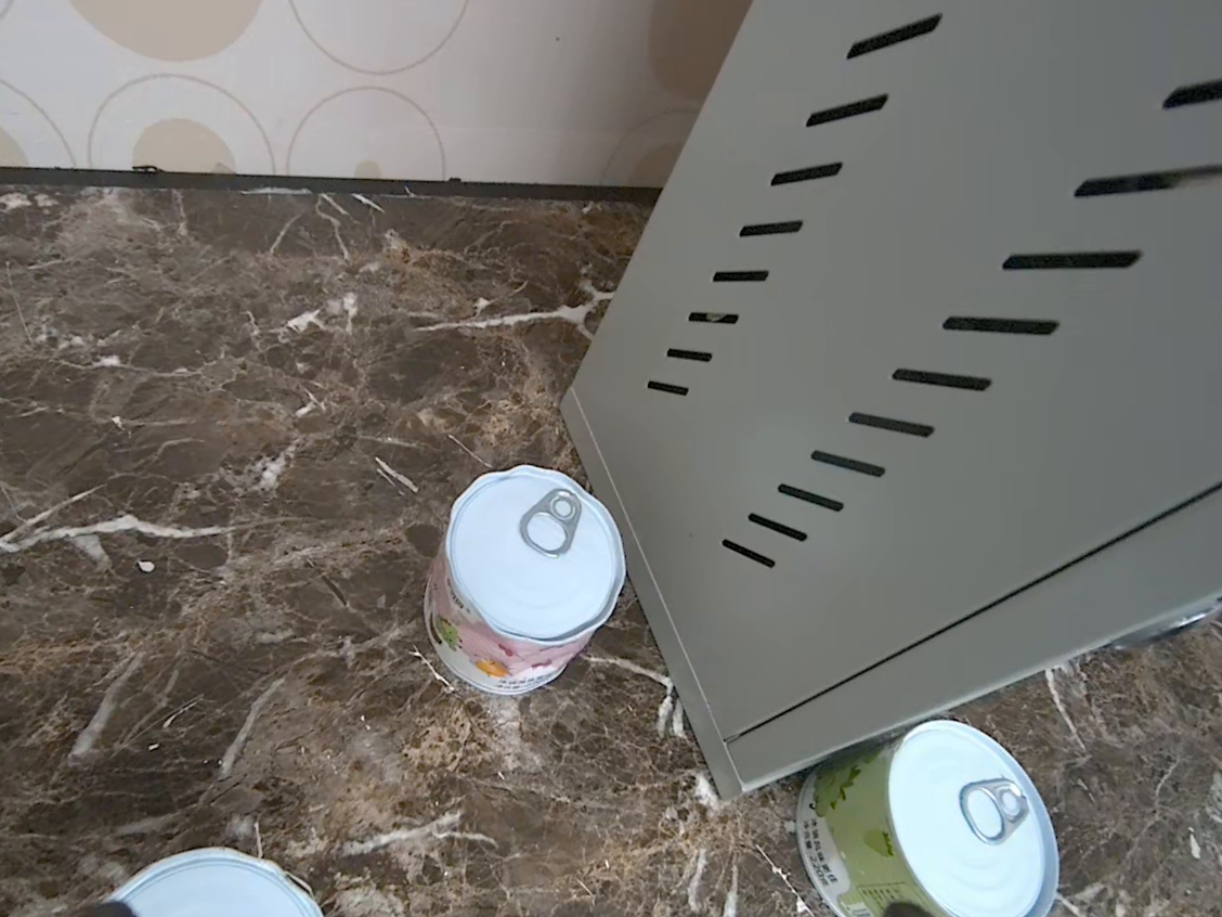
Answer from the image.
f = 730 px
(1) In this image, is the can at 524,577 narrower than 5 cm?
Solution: No.
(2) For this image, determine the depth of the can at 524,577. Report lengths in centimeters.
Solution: It's roughly 28.6 cm from the lens.
